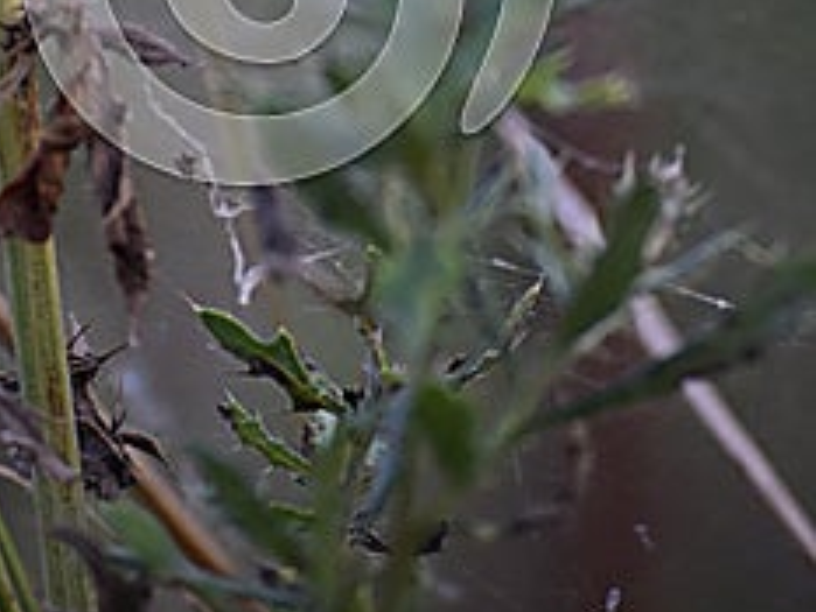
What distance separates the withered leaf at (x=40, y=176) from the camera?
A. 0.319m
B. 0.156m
A

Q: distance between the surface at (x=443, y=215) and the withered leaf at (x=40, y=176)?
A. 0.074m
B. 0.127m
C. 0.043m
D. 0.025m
A

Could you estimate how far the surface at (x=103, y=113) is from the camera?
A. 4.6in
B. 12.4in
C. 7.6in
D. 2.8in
B

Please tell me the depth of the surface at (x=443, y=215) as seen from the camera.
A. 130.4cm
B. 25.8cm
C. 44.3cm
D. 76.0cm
B

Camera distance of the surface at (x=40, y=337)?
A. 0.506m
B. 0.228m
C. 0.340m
C

